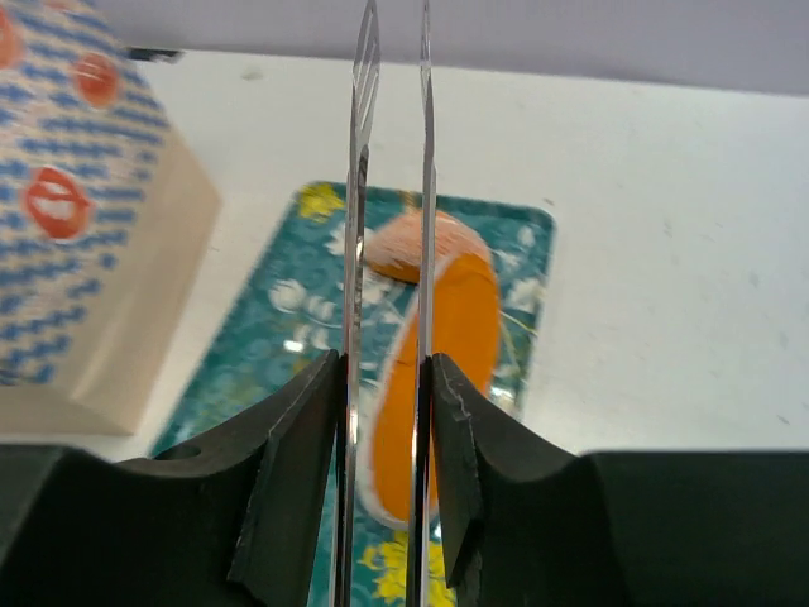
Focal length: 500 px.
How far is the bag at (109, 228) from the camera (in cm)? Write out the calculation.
Actual span: about 32.6 cm
Opposite edges: (109, 30), (109, 433)
Apparent span = 433 - 30 = 403 px
Depth = focal length * actual span / apparent span = 500 * 32.6 / 403 = 40.4 cm
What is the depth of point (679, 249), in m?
0.442
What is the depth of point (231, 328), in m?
0.450
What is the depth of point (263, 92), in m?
0.669
